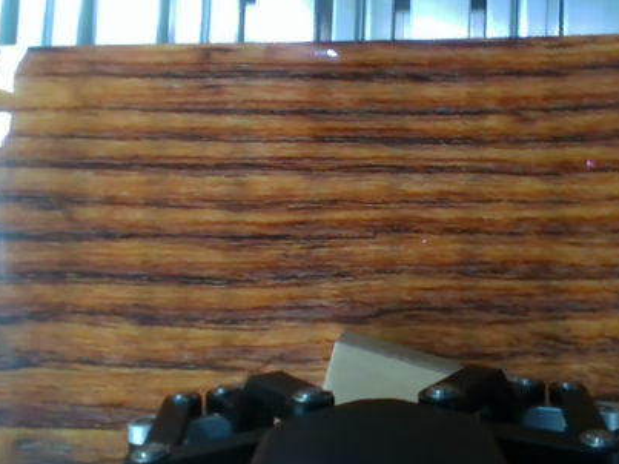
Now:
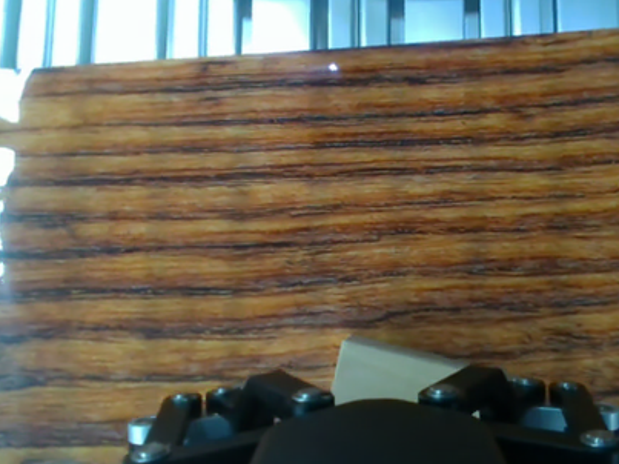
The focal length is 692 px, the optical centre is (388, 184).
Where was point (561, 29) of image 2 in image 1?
[566, 32]
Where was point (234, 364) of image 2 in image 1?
[226, 354]
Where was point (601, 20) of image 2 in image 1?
[607, 23]
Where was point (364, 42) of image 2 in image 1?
[368, 35]
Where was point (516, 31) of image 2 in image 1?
[522, 31]
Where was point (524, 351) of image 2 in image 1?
[512, 353]
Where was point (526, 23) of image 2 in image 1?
[532, 23]
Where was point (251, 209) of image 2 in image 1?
[248, 201]
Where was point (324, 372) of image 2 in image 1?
[315, 365]
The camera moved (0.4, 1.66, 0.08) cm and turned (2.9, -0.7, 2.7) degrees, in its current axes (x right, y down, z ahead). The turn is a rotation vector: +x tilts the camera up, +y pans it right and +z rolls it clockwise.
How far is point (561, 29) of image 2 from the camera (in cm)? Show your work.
In image 1: (566, 32)
Lens distortion: small
Without the rotation = (566, 32) rotated by (-2.9, 0.7, -2.7) degrees = (567, 60)
Parallax in y = 60 − 29 = 31 px
Pixels from centre = 60 − 184 = -124 px
Depth = (focal length × move down − pixels from centre × move ahead) / parallax = (692 × 1.66 − (-124) × 0.08) / 31 = (1148.72 − (-9.92)) / 31 = 1158.64 / 31 = 37.4 cm
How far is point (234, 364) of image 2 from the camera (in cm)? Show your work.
In image 1: (226, 354)
Lens distortion: small
Without the rotation = (226, 354) rotated by (-2.9, 0.7, -2.7) degrees = (242, 398)
Parallax in y = 398 − 364 = 34 px
Pixels from centre = 398 − 184 = 214 px
Depth = (focal length × move down − pixels from centre × move ahead) / parallax = (692 × 1.66 − 214 × 0.08) / 34 = (1148.72 − 17.12) / 34 = 1131.6 / 34 = 33.3 cm
